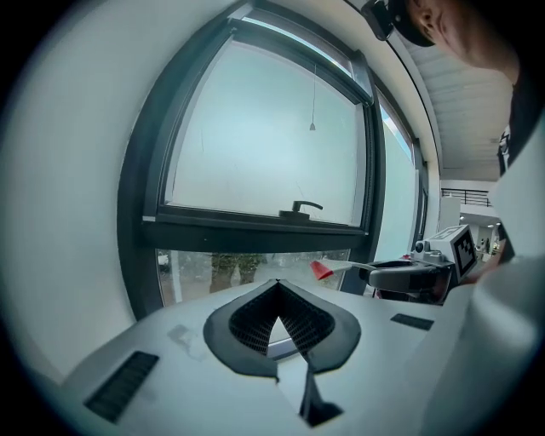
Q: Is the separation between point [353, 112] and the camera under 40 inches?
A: Yes.
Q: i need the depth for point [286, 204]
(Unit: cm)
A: Approximately 44.8 centimeters.
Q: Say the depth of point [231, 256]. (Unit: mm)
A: Approximately 386 millimeters.
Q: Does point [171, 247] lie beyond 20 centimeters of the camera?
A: Yes.
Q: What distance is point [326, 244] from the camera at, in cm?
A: Approximately 46.5 centimeters.
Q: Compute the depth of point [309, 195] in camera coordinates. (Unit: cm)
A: Approximately 48.5 centimeters.
